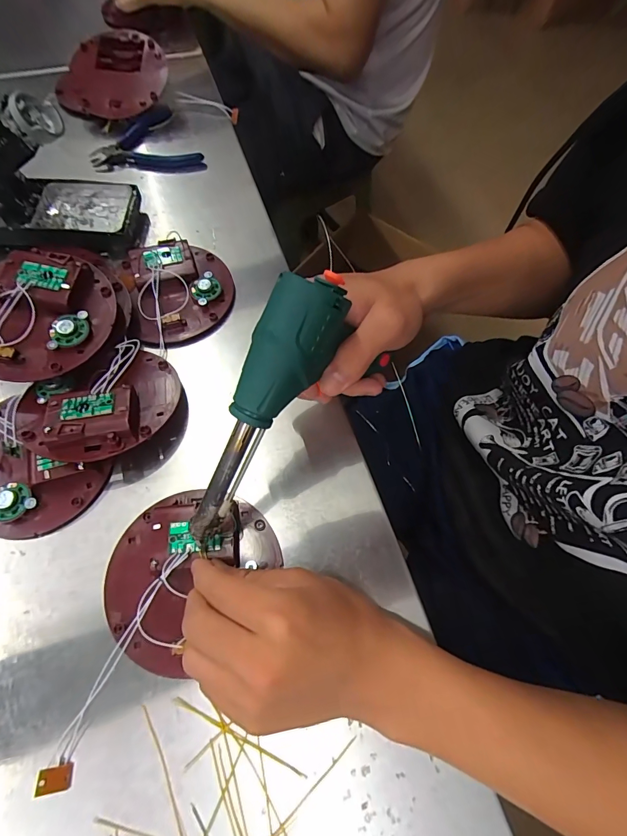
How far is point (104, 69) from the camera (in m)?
0.468
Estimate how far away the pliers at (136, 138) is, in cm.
47.8
